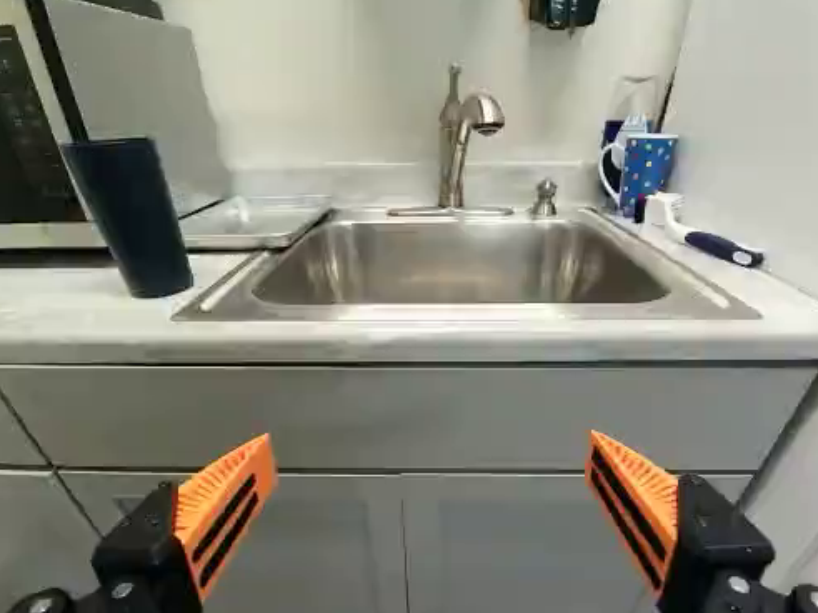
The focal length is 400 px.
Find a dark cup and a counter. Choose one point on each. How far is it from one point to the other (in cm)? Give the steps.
Dark cup: pixel (134, 222), depth ≈ 43.8 cm
Counter: pixel (29, 317), depth ≈ 45.0 cm
Offset in the image plane ≈ 16.9 cm
Depth offset = 45.0 − 43.8 = 1.2 cm
Straight-line distance = √(offset in the image plane² + depth offset²) = √(16.9² + 1.2²) = 16.9 cm
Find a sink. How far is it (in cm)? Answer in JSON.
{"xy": [453, 312], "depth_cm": 43.6}
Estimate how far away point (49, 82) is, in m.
0.451
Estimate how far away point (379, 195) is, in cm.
89.2
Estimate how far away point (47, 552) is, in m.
0.577
